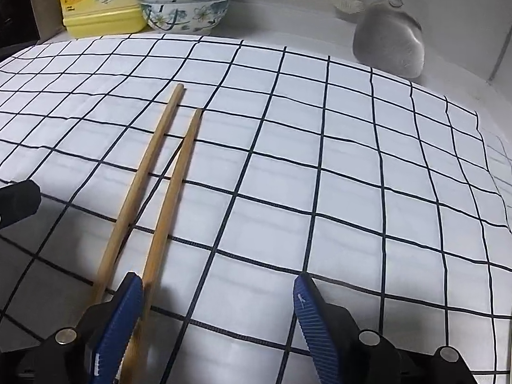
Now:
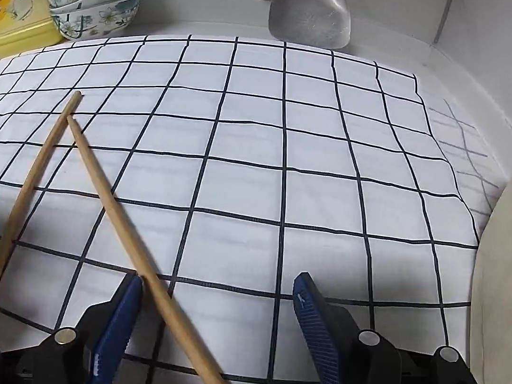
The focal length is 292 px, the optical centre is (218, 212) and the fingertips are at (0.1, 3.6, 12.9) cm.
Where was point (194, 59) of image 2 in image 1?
[292, 71]
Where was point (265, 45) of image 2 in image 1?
[353, 67]
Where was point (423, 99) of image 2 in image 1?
[482, 137]
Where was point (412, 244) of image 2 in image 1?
[473, 264]
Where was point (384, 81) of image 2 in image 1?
[452, 116]
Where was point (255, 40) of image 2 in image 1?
[343, 61]
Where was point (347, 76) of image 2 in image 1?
[422, 107]
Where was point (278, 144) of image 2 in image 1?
[374, 164]
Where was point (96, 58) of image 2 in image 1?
[192, 54]
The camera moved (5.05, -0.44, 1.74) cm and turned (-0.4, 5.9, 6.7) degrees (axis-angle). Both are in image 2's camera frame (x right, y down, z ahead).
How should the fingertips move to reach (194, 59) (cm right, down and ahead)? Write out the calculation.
Match in image 1: (292, 71)
Lens distortion: too large to triangulate
Depth by eye ~ 24.1 cm
Right of the camera ~ -2.1 cm
Down from the camera ~ -14.1 cm
Offset = (right, down, depth) - fingertips = (-2.1, -14.1, 24.1) - (0.1, 3.6, 12.9) = (-2.2, -17.7, 11.2) cm
Would closing now pinch that exact spot? no
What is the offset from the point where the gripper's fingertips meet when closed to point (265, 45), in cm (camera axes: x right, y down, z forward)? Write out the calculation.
Match in image 1: (353, 67)
Lens distortion: too large to triangulate
Depth by eye ~ 24.7 cm
Right of the camera ~ 4.6 cm
Down from the camera ~ -16.2 cm
Offset = (right, down, depth) - fingertips = (4.6, -16.2, 24.7) - (0.1, 3.6, 12.9) = (4.5, -19.8, 11.8) cm
Would closing now pinch that exact spot? no
